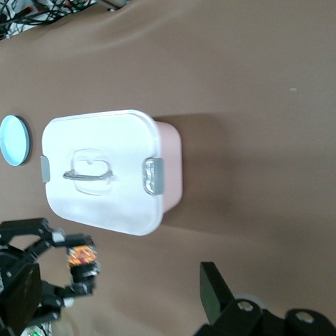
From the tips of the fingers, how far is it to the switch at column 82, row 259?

20.0 centimetres

